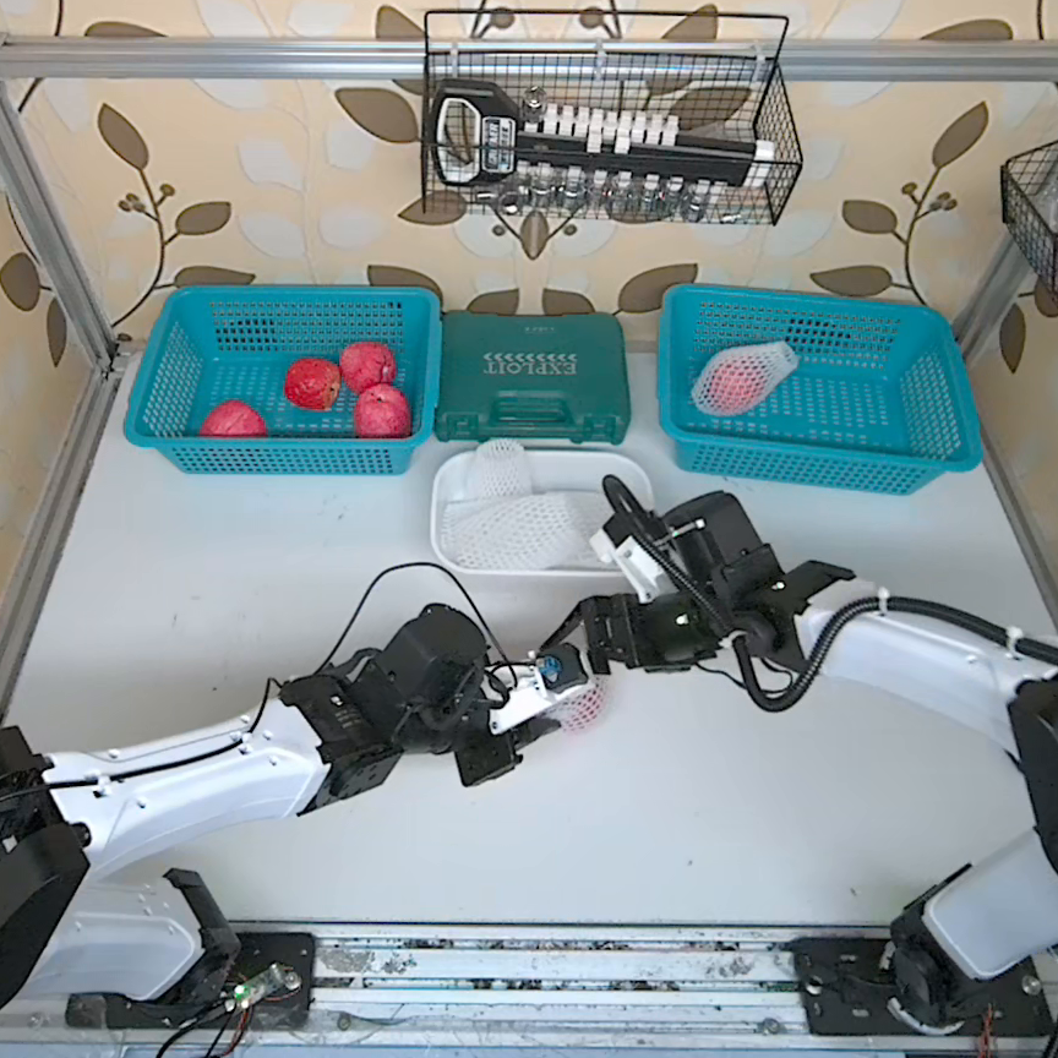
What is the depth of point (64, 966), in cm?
51.7
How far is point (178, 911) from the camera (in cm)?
63.8
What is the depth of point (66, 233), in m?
1.130
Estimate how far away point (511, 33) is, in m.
0.933
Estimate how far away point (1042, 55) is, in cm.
93.4
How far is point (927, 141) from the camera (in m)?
1.023
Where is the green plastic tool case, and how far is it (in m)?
(502, 376), 1.140 m
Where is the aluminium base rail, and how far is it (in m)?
(272, 990), 0.741 m
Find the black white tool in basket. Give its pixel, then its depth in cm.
(551, 153), 85.9 cm
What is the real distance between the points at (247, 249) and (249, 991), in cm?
81.1
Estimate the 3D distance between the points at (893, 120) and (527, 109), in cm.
44.5
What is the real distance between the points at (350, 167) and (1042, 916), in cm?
92.3
